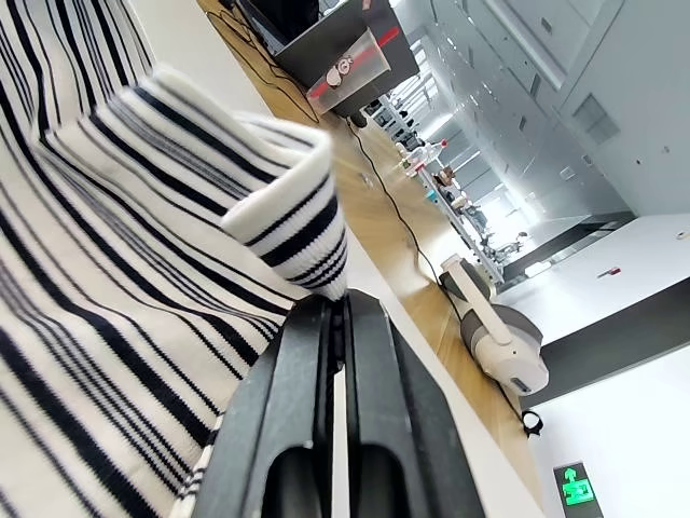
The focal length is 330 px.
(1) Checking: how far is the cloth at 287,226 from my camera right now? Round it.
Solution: roughly 3 inches
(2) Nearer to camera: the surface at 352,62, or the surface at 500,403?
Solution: the surface at 500,403
